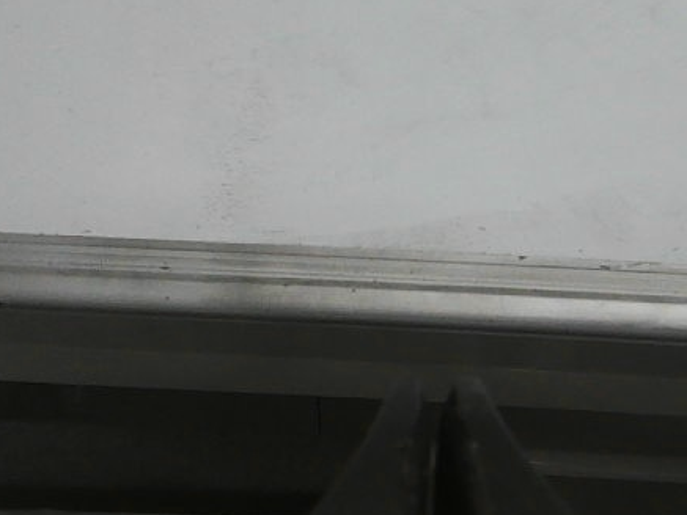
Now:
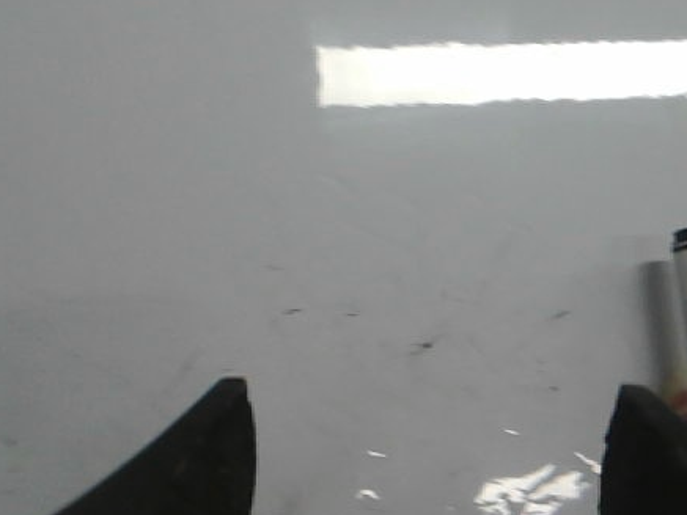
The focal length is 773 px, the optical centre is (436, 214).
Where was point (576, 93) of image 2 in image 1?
out of view
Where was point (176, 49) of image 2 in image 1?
out of view
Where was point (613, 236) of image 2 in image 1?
out of view
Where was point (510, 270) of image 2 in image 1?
out of view
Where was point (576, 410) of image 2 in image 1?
out of view
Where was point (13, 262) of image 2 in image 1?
out of view
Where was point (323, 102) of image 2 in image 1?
out of view
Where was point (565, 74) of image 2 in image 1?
out of view
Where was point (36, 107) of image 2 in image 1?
out of view
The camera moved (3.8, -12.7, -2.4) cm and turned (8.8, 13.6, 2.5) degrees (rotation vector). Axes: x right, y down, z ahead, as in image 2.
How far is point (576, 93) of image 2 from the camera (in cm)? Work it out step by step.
Same point in image 1: out of view, so can't triangulate
Depth by eye ≈ 32.1 cm
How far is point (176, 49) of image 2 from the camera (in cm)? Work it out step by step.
Same point in image 1: out of view, so can't triangulate
Depth by eye ≈ 29.3 cm
